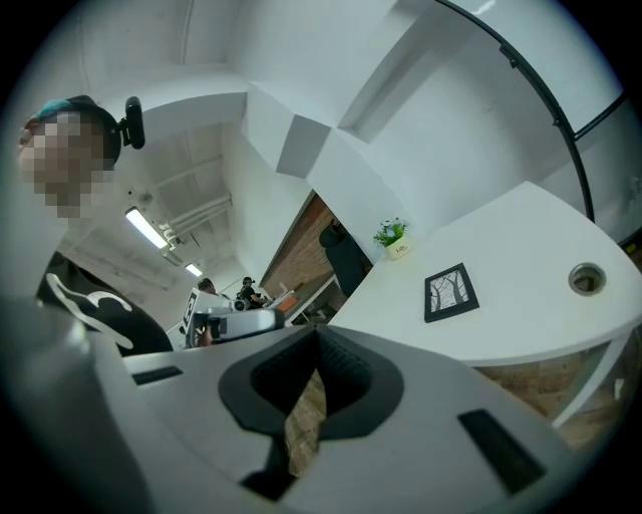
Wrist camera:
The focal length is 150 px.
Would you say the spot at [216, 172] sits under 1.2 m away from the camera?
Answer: No.
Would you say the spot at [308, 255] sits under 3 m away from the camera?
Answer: Yes.
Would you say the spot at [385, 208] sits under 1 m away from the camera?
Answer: Yes.
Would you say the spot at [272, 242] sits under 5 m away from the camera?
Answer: Yes.
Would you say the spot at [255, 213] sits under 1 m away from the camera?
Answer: No.
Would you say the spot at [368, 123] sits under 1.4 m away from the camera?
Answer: Yes.
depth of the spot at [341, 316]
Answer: 0.58 m.
